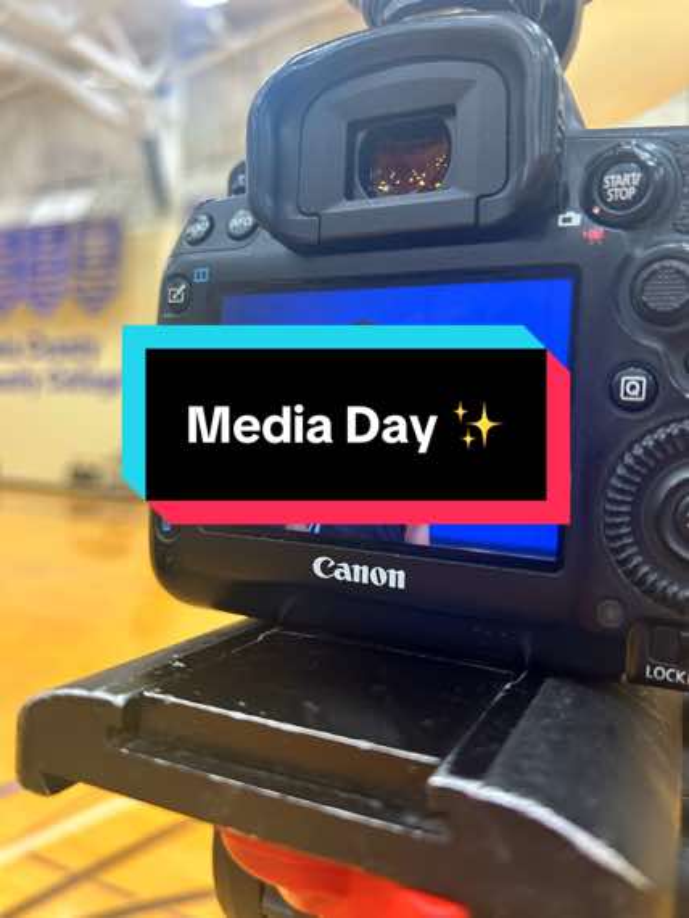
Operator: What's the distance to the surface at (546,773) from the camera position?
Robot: Roughly 17.8 cm.
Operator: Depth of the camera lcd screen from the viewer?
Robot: Roughly 22.0 cm.
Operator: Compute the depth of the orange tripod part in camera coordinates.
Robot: Roughly 19.7 cm.
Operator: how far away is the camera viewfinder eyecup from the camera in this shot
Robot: Roughly 22.6 cm.
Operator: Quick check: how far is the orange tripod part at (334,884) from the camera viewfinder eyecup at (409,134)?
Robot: Roughly 12.5 cm.
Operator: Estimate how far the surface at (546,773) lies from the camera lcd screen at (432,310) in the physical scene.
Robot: Roughly 8.1 cm.
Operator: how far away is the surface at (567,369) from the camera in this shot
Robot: Roughly 20.6 cm.
